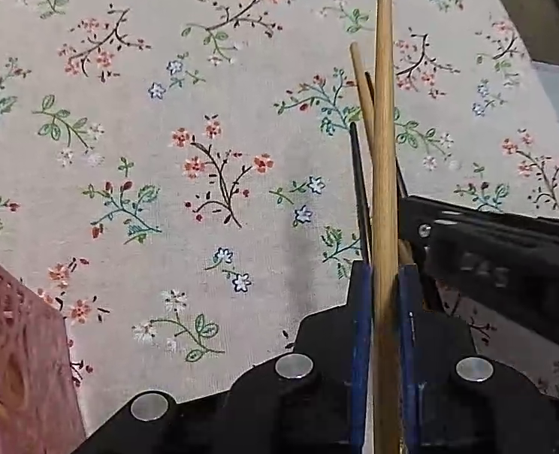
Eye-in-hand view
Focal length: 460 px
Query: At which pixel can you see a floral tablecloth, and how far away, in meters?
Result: x=125, y=13, 0.253 metres
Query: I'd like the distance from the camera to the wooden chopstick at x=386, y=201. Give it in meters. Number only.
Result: 0.135
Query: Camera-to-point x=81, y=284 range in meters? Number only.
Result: 0.203
